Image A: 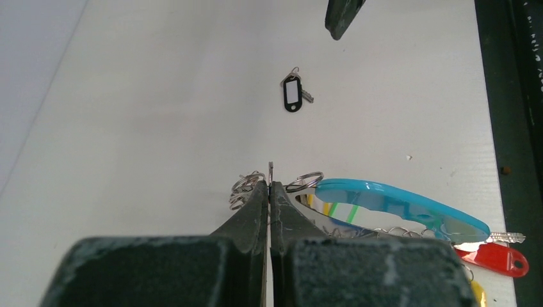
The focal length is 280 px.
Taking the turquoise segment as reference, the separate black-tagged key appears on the left side in the photo.
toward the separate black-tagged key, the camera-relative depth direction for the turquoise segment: farther
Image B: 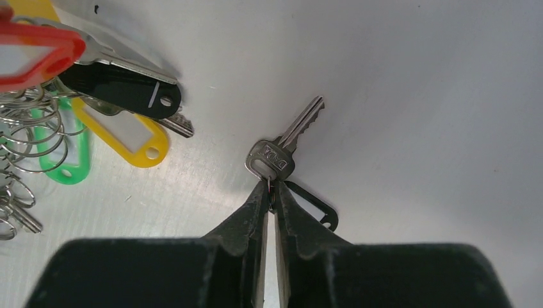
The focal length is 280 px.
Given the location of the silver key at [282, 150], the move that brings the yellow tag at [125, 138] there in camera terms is 7.7 cm to the right, 0.6 cm down and 1.0 cm forward.
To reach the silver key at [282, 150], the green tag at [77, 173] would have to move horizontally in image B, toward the right.
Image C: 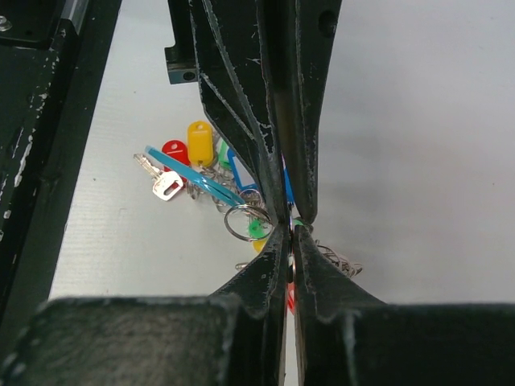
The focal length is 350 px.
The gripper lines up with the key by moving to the left.
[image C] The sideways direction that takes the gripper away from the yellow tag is right.
